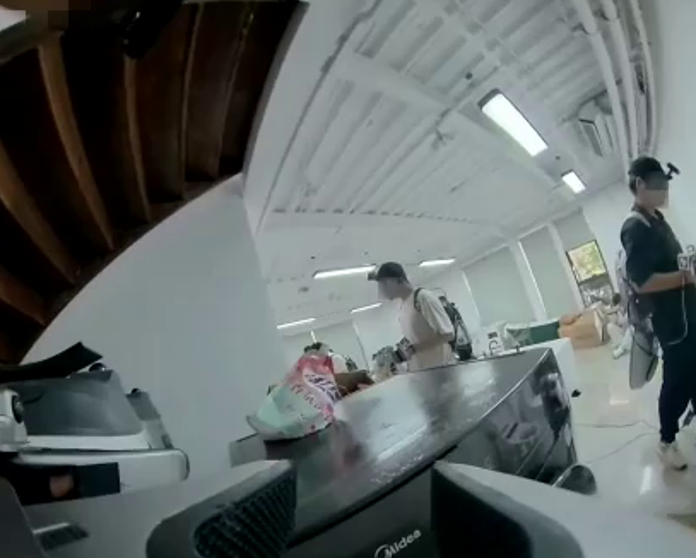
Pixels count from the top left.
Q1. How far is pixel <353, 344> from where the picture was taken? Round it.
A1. Roughly 4.36 m

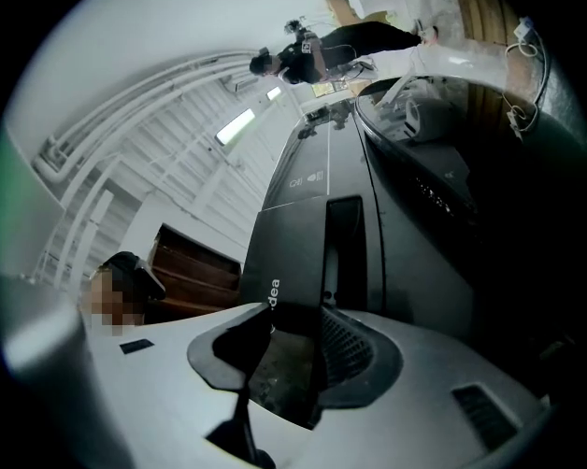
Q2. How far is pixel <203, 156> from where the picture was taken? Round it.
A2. Roughly 1.76 m

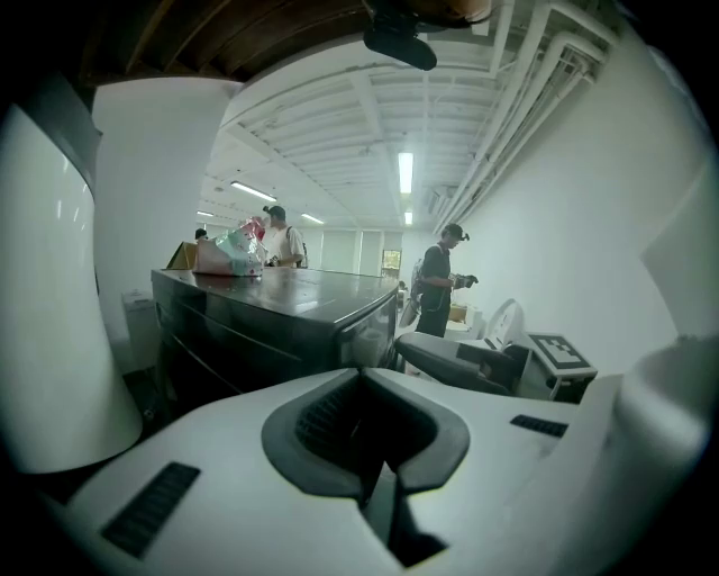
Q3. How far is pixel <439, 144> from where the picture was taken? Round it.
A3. Roughly 1.64 m

